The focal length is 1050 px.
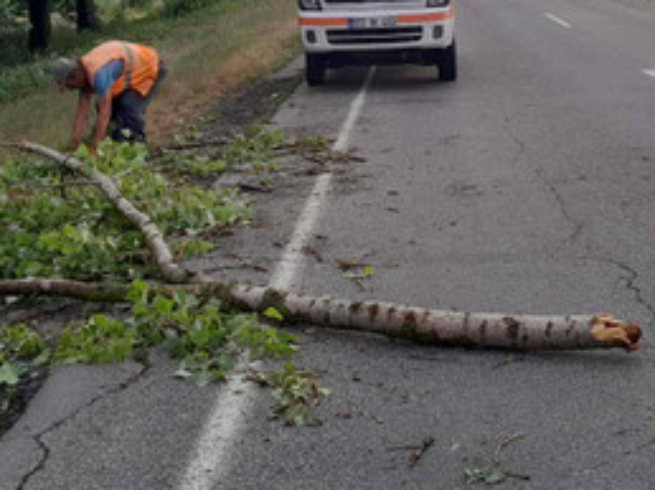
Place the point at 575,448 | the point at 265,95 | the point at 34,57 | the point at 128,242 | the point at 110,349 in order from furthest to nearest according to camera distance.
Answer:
1. the point at 34,57
2. the point at 265,95
3. the point at 128,242
4. the point at 110,349
5. the point at 575,448

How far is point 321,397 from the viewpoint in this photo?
14.7 ft

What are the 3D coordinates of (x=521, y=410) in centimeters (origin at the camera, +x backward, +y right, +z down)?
(-422, 78, 66)

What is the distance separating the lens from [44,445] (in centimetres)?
430

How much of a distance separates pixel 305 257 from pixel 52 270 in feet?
4.84

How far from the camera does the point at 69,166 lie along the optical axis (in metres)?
7.83

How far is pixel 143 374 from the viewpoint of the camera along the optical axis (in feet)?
16.2

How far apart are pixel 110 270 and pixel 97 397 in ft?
5.39

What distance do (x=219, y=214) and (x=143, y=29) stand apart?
2397cm

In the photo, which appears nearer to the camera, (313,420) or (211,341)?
(313,420)

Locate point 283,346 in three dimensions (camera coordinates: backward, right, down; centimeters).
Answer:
(-490, -20, 46)

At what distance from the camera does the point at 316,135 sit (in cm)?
1020

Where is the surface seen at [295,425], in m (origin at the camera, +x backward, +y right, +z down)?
(-4.25, -0.12, 0.70)

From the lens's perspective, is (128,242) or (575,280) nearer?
(575,280)

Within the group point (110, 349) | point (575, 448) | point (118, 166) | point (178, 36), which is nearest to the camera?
point (575, 448)

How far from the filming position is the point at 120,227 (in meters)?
6.92

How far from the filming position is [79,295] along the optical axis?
19.6ft

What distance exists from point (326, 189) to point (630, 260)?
9.27 feet

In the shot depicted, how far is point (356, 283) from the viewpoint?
5.78m

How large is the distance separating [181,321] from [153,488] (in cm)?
146

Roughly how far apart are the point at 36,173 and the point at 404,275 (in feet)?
13.1

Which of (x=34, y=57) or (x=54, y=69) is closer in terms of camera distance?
(x=54, y=69)

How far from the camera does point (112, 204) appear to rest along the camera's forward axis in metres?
7.11
